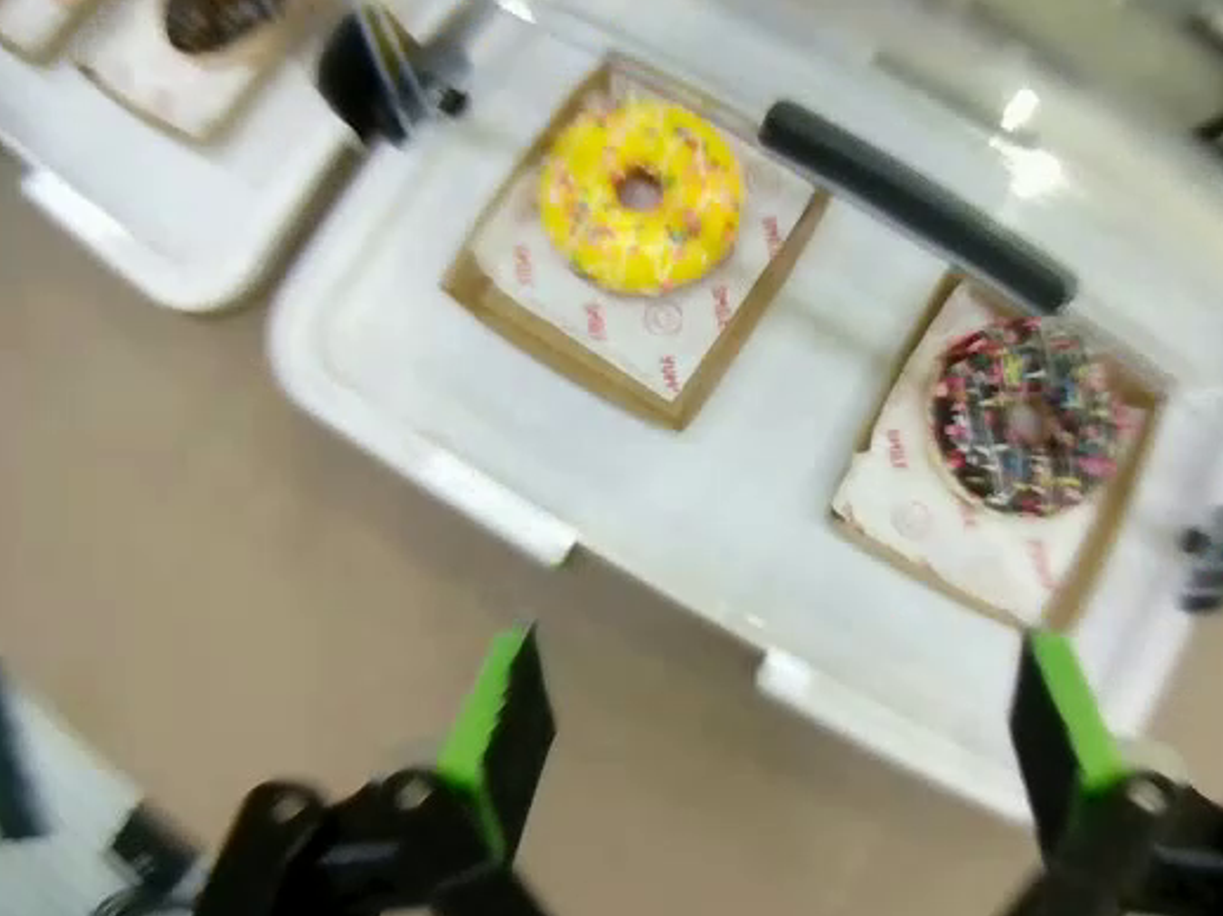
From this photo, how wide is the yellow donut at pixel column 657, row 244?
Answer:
9.3 cm
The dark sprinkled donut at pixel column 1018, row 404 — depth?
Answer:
37.4 cm
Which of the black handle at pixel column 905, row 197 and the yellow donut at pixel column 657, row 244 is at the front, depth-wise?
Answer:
The black handle
